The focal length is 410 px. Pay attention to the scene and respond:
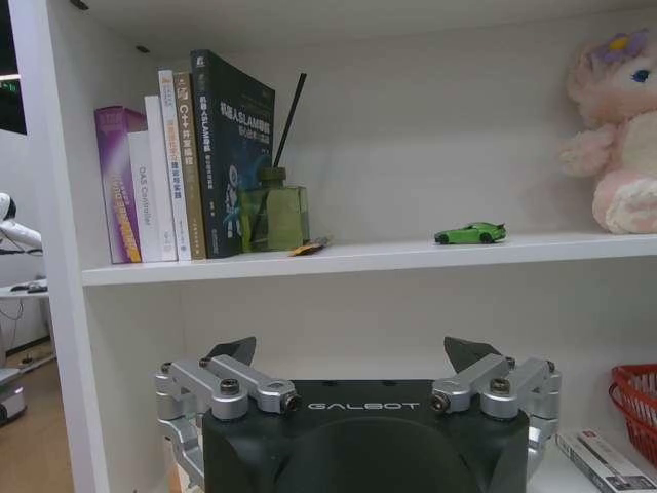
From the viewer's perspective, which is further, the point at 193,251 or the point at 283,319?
the point at 283,319

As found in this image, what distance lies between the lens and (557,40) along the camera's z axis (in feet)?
2.036

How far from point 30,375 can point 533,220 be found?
3.663 m

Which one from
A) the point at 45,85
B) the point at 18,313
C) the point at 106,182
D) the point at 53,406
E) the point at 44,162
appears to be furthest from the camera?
the point at 18,313

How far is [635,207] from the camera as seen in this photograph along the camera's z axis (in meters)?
0.448

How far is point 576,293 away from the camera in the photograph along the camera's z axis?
65.6 cm

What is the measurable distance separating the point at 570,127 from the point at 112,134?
0.671 meters

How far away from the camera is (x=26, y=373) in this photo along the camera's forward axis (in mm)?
3063

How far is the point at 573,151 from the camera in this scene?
1.767 ft

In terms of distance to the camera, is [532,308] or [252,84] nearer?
[252,84]

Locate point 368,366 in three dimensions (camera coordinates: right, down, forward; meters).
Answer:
(0.065, 0.198, 0.703)

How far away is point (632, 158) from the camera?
0.518 m

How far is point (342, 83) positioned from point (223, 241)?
13.25 inches

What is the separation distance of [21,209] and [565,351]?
4.259 metres

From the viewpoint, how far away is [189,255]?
0.519 meters

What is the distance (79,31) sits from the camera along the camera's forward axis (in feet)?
1.649

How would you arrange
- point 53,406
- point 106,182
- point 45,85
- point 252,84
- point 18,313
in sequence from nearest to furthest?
point 45,85 → point 106,182 → point 252,84 → point 53,406 → point 18,313

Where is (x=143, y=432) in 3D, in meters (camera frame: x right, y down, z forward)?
(-0.274, 0.264, 0.586)

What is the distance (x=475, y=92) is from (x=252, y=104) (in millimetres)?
352

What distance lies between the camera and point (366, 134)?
66.3 cm

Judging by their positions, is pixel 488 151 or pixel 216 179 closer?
pixel 216 179

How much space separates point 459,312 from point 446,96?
1.165 feet

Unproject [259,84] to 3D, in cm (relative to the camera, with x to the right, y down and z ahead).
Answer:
(-10.9, -25.7, 61.6)
